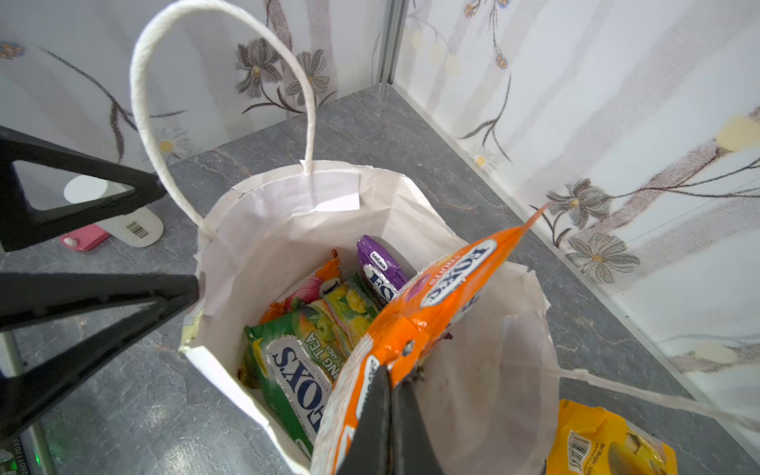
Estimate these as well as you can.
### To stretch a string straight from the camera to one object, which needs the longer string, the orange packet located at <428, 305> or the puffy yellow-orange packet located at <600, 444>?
the puffy yellow-orange packet

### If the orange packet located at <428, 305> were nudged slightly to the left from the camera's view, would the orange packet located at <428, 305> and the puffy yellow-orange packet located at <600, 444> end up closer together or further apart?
further apart

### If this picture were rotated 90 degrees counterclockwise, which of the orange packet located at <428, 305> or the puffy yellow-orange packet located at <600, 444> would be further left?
the orange packet

